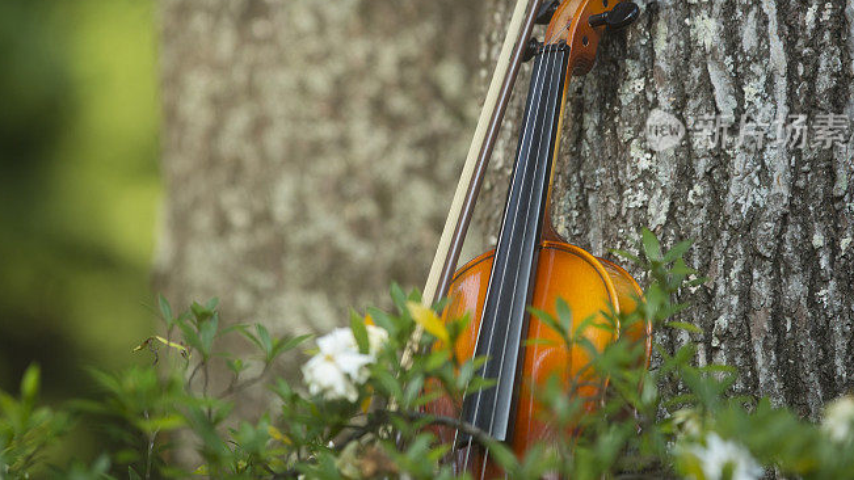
Input: Can you tell how far the violin is from the camera (cm)?
Output: 94.3
Input: How far does the camera sit from the violin string located at 500,270 (cm)?
Output: 93.7
Input: what depth is the violin bow at
In cm, please.
Output: 99.4
Input: Please tell me how long the violin neck is. In cm, please.
Output: 26.1
Input: the depth at the violin neck (cm)?
Output: 94.1
Input: Not the pixel distance, the real one: how far is the violin neck located at 517,247 from the violin located at 534,234 (cm)?
Output: 1.5
